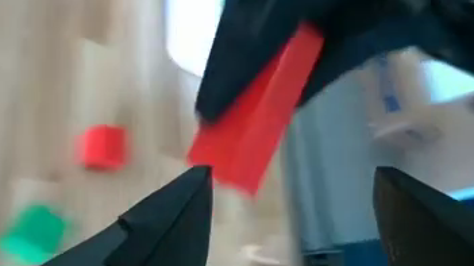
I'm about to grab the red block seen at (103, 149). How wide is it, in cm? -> Close to 4.0 centimetres.
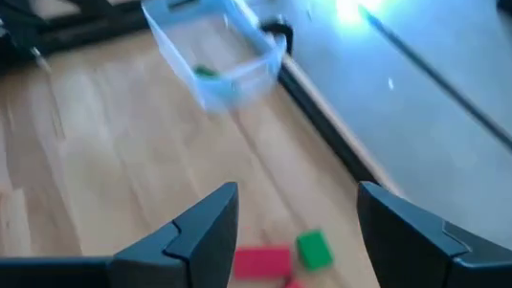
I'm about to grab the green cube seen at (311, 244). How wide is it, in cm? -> Close to 3.1 centimetres.
